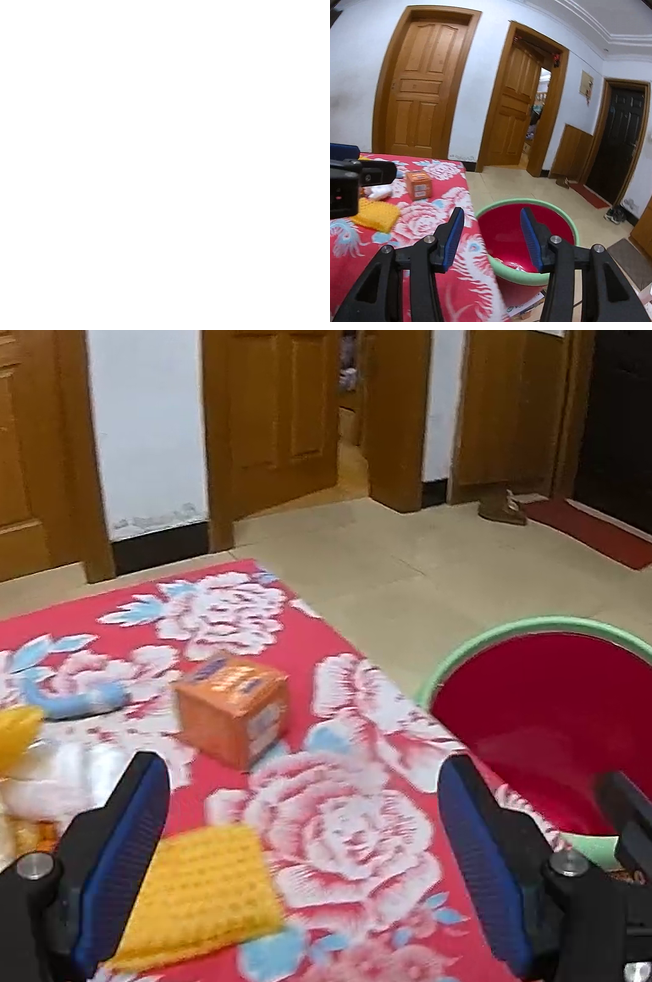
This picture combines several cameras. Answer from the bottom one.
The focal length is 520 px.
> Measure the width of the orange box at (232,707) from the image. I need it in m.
0.064
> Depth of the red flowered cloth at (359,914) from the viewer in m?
0.205
